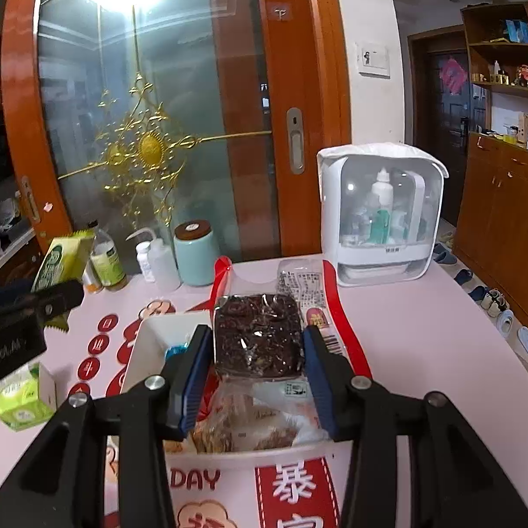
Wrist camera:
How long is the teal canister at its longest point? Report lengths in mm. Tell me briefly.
Maybe 156mm.
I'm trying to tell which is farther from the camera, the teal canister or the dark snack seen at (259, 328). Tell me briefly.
The teal canister is further.
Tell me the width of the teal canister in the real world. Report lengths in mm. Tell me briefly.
Around 100mm across.
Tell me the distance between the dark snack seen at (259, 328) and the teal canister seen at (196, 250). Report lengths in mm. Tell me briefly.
Just about 494mm.
